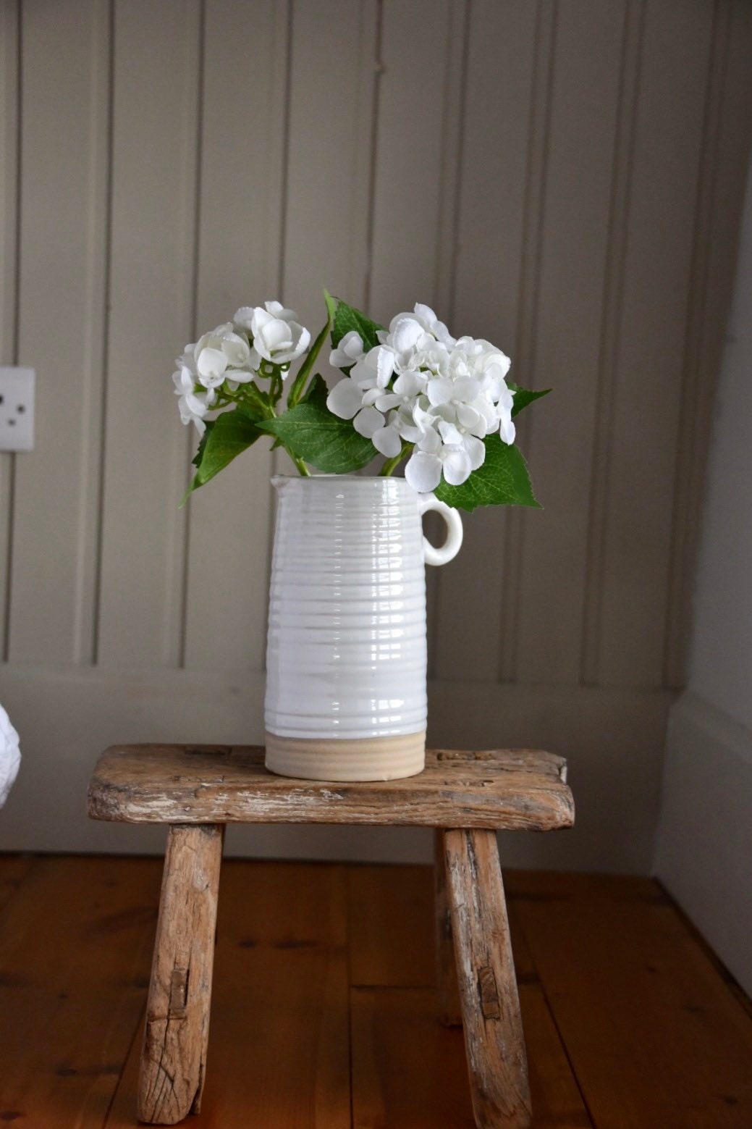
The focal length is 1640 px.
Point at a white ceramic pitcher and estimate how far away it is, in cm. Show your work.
Pixel: (349, 627)
Opposite edges: (340, 778), (358, 478)
Size in the image = √((358 - 340)² + (778 - 478)²) = 301 px
Real size ≈ 24.7 cm
Depth = focal length · real size / size in the image = 1640 · 24.7 / 301 = 134.6 cm
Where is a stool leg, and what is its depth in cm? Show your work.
Pixel: (445, 941)
Opposite edges: (436, 831), (449, 1025)
Size in the image = √((449 - 436)² + (1025 - 831)²) = 194 px
Real size ≈ 17.7 cm
Depth = focal length · real size / size in the image = 1640 · 17.7 / 194 = 149.6 cm
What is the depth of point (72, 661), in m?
1.849
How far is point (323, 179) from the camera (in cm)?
180.8
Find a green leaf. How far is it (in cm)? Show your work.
Pixel: (320, 434)
Opposite edges: (284, 412), (366, 464)
Size in the image = √((366 - 284)² + (464 - 412)²) = 97 px
Real size ≈ 7.7 cm
Depth = focal length · real size / size in the image = 1640 · 7.7 / 97 = 130.2 cm
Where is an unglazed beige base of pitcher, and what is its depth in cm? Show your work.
Pixel: (347, 757)
Opposite edges: (266, 757), (425, 757)
Size in the image = 425 - 266 = 159 px
Real size ≈ 13.0 cm
Depth = focal length · real size / size in the image = 1640 · 13.0 / 159 = 134.1 cm
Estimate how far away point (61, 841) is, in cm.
185.7
